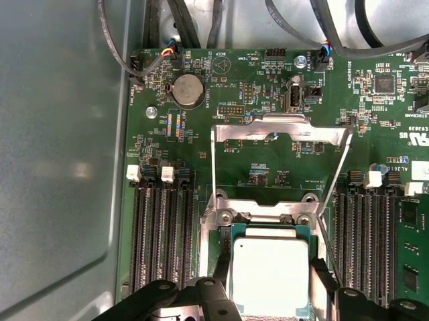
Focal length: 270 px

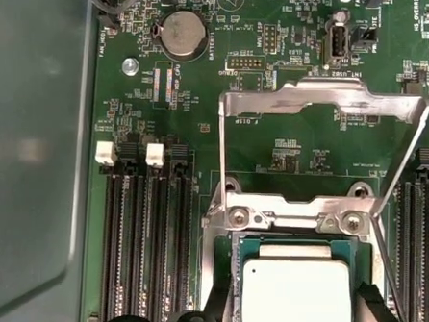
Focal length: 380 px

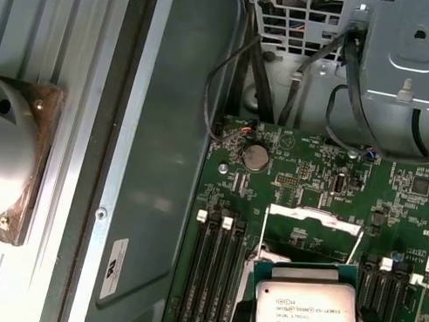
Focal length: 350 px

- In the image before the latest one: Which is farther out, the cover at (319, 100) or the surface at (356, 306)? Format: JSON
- {"value": "surface at (356, 306)"}
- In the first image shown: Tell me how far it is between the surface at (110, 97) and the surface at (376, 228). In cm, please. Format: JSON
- {"value_cm": 17}
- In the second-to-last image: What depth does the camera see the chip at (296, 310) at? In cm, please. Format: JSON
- {"value_cm": 15}
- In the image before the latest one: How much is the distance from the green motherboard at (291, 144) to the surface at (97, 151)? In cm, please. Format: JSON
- {"value_cm": 8}
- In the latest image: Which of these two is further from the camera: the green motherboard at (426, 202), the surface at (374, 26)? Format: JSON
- {"value": "green motherboard at (426, 202)"}
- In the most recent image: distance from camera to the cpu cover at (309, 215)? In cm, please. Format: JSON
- {"value_cm": 26}
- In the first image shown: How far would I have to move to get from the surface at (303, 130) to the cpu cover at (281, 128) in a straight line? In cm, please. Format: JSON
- {"value_cm": 1}
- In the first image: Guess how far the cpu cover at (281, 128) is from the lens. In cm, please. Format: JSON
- {"value_cm": 11}
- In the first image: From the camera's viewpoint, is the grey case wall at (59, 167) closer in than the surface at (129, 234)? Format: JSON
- {"value": true}
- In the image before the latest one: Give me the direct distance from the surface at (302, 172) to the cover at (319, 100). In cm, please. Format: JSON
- {"value_cm": 6}
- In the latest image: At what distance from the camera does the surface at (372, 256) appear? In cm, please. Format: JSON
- {"value_cm": 24}
